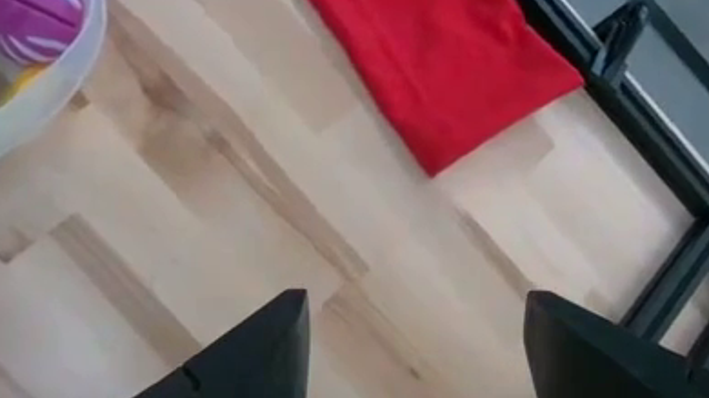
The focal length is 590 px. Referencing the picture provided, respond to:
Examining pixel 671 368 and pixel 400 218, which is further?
pixel 400 218

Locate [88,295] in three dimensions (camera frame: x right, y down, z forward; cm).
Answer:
(-13.7, 5.0, 31.0)

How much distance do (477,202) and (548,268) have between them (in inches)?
2.50

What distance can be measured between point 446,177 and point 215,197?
0.469ft

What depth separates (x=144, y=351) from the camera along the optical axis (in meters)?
0.310

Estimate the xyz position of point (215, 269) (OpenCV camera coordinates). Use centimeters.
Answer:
(-7.6, 3.9, 32.9)

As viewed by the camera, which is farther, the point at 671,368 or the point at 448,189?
the point at 448,189

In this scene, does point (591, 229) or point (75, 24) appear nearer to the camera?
point (75, 24)

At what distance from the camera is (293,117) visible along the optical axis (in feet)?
1.190

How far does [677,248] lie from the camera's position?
0.407 metres

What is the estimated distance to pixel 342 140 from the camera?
0.367 metres

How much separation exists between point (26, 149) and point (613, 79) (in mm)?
366

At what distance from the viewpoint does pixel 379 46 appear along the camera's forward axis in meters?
0.383

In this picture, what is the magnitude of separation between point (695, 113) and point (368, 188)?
1630 mm

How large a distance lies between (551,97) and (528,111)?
0.78 inches

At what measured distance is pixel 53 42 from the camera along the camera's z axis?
300mm

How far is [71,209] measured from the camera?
0.318 meters

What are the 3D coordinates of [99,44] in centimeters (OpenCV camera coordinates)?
(-13.0, -7.9, 31.0)

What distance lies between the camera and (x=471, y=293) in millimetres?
364

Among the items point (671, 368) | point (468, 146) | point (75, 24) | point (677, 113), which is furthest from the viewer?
point (677, 113)

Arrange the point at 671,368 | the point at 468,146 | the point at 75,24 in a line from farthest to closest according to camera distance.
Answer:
the point at 468,146, the point at 75,24, the point at 671,368

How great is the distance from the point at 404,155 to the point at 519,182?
8.1 cm

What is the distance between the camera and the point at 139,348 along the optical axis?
309 millimetres
